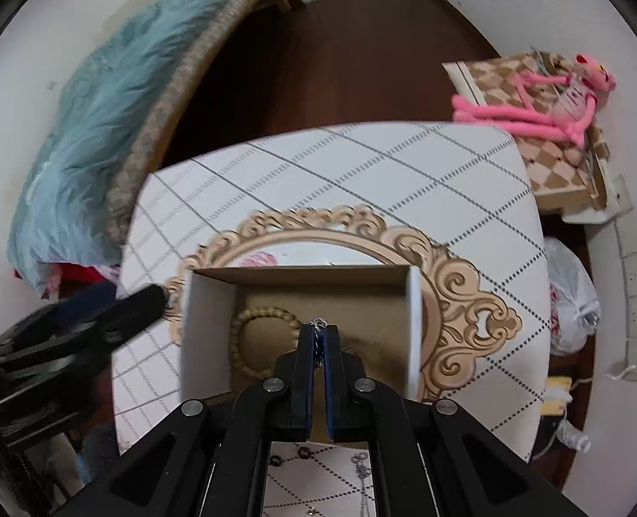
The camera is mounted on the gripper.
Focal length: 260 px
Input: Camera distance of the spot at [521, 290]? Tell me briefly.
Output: Looks like 18.1cm.
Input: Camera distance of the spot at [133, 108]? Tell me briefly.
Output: Looks like 42.2cm.
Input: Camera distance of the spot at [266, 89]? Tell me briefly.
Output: Looks like 102.1cm.
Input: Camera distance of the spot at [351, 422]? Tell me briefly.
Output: Looks like 6.5cm.
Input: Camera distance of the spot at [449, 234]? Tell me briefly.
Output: Looks like 21.6cm.
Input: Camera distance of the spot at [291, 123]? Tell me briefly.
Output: Looks like 91.1cm.
